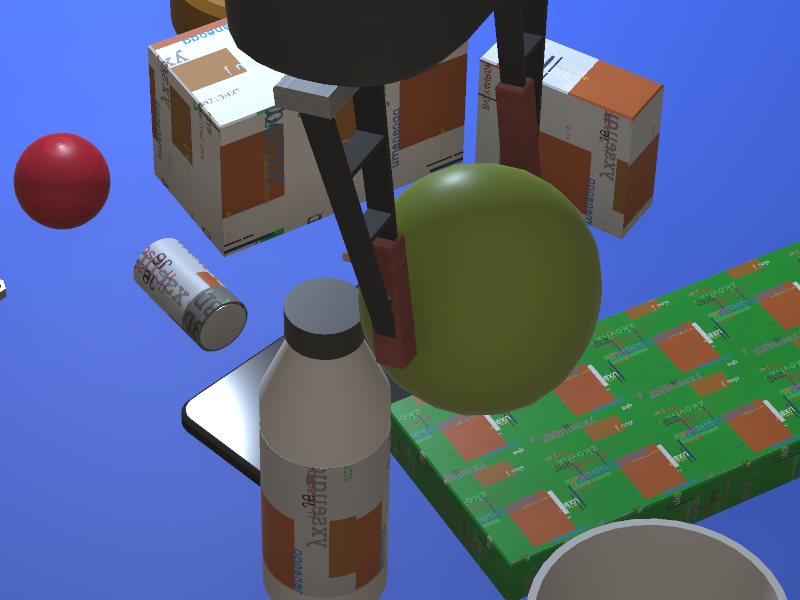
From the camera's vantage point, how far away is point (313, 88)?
66.7 cm

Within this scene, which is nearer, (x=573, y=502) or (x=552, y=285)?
(x=552, y=285)

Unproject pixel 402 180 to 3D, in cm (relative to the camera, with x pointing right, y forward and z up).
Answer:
(0.1, 134.1, 5.4)

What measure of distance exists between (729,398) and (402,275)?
0.512 metres

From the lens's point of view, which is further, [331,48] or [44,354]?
[44,354]

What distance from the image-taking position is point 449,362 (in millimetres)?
743

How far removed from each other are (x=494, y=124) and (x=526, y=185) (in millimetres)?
571

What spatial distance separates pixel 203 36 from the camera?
4.265ft

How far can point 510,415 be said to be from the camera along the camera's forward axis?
1.208 m

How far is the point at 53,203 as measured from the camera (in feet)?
4.240

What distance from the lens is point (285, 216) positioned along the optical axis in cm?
131.3

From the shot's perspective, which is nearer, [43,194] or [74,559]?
[74,559]

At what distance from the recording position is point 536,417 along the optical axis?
3.961ft

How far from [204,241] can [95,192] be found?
5.4 centimetres

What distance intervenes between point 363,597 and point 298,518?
55mm

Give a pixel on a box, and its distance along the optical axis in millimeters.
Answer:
[586, 134], 1293 millimeters

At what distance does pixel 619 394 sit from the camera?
121.8cm

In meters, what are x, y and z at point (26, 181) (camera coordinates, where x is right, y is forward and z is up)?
(-0.164, 1.295, 0.052)

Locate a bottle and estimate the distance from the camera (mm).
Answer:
[324, 452], 1090 mm
